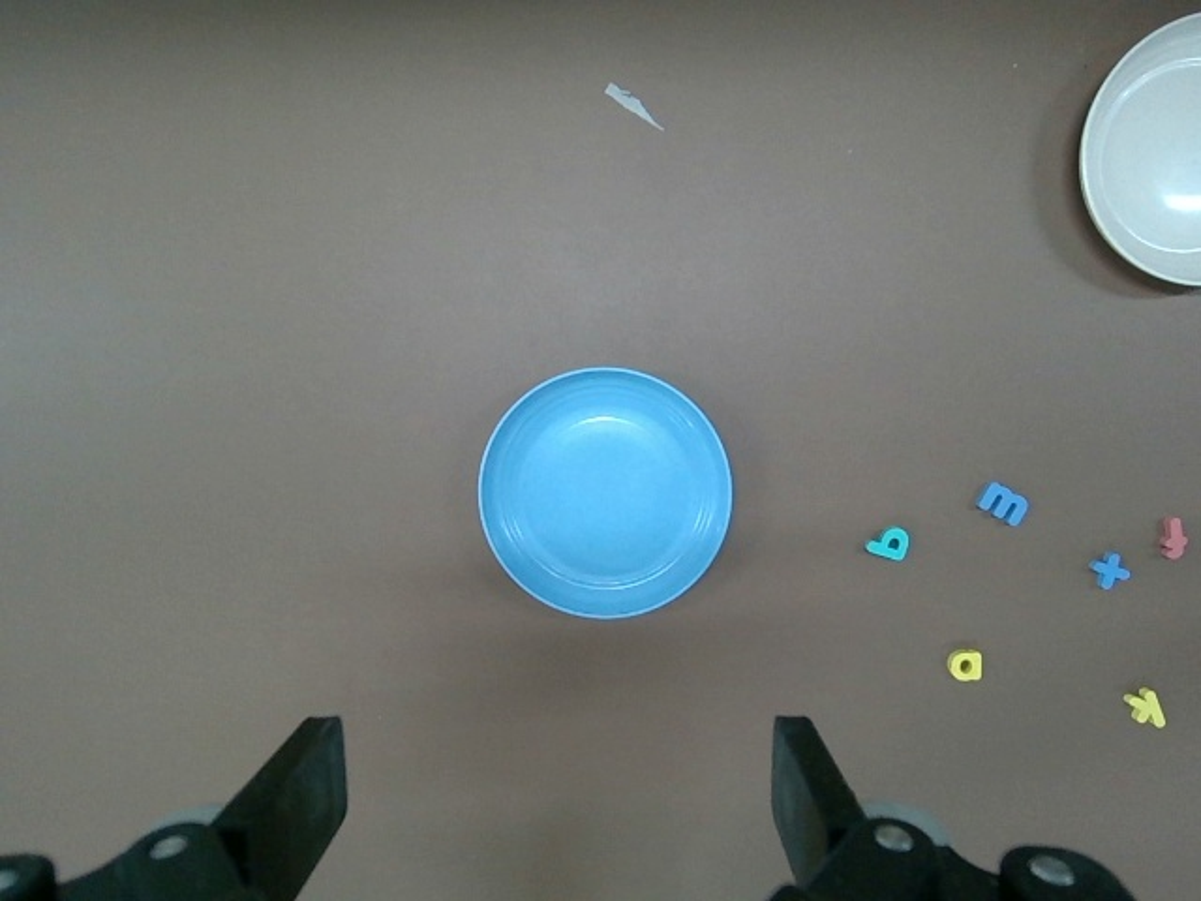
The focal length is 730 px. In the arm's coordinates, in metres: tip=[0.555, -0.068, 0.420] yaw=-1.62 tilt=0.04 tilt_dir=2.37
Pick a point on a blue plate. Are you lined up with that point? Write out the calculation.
Blue plate: at (607, 492)
Spot straight below the gripper: (609, 472)
Error right in the picture: about -0.003 m
Error up in the picture: about -0.017 m
Picture right, in the arm's axes = (cos(yaw), sin(yaw)) = (cos(-1.62), sin(-1.62)) = (-0.049, -0.999)
Picture up, in the arm's axes = (-sin(yaw), cos(yaw)) = (0.999, -0.049)
Move = error right * picture right + error up * picture up = -0.003 * (-0.049, -0.999) + (-0.017) * (0.999, -0.049) = (-0.017, 0.004) m
Target = tip + move = (0.555, -0.068) + (-0.017, 0.004) = (0.538, -0.064) m
Distance to move = sqrt((-0.017)^2 + 0.004^2) = 0.017 m
Lined up (within 0.02 m)? 0.017 < 0.02, so yes
